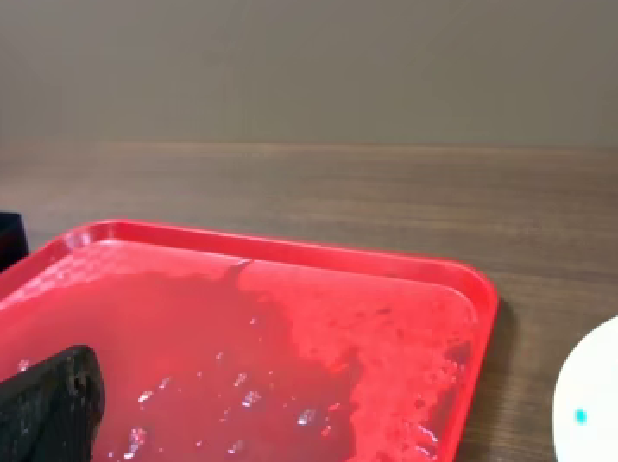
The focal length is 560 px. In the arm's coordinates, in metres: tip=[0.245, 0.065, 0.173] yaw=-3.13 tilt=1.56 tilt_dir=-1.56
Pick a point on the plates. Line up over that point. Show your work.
Plates: pixel (368, 430)
Spot straight below the gripper: below the picture
Error right in the picture ≈ -0.023 m
Error up in the picture ≈ 0.141 m
Picture right, in the arm's axes = (cos(yaw), sin(yaw)) = (cos(-3.13), sin(-3.13)) = (-1.000, -0.012)
Picture up, in the arm's axes = (-sin(yaw), cos(yaw)) = (0.012, -1.000)
Move = error right × picture right + error up × picture up = -0.023 × (-1.000, -0.012) + 0.141 × (0.012, -1.000) = (0.025, -0.141) m
New position = tip + move = (0.245, 0.065) + (0.025, -0.141) = (0.270, -0.076) m
Distance to move = √(0.025² + (-0.141)²) = 0.143 m
Lined up already (within 0.02 m)? 0.143 ≥ 0.02, so no
